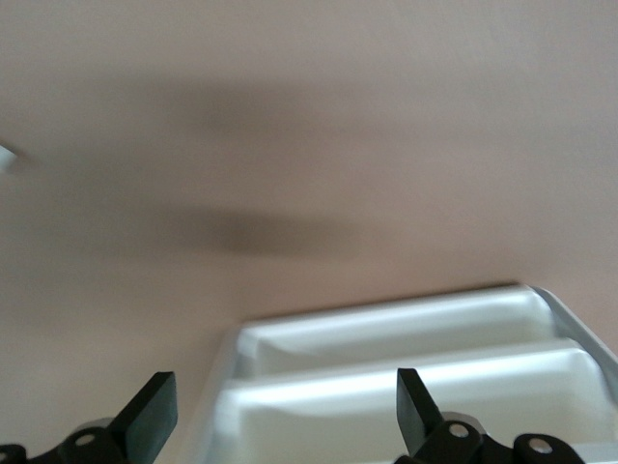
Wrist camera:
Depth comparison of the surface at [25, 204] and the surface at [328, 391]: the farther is the surface at [25, 204].
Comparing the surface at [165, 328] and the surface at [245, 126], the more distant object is the surface at [165, 328].
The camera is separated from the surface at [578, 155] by 10.9 inches.
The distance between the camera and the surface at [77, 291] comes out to 13.7 inches.
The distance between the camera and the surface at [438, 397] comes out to 10.3 inches.
